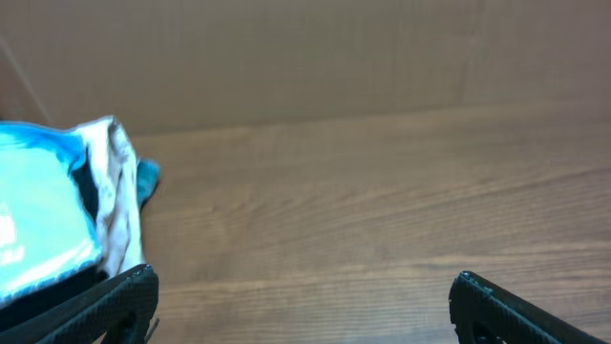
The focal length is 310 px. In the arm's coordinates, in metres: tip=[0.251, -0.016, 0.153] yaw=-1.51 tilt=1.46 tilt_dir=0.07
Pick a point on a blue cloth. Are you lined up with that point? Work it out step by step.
Blue cloth: pixel (50, 245)
Spot straight below the gripper: below the picture
Error right in the picture ≈ -0.191 m
Error up in the picture ≈ 0.098 m
Picture right, in the arm's axes = (cos(yaw), sin(yaw)) = (cos(-1.51), sin(-1.51)) = (0.061, -0.998)
Picture up, in the arm's axes = (-sin(yaw), cos(yaw)) = (0.998, 0.061)
Move = error right * picture right + error up * picture up = -0.191 * (0.061, -0.998) + 0.098 * (0.998, 0.061) = (0.086, 0.197) m
Target = tip + move = (0.251, -0.016) + (0.086, 0.197) = (0.337, 0.181) m
Distance to move = sqrt(0.086^2 + 0.197^2) = 0.215 m
Lined up (within 0.02 m)? 0.215 >= 0.02, so no
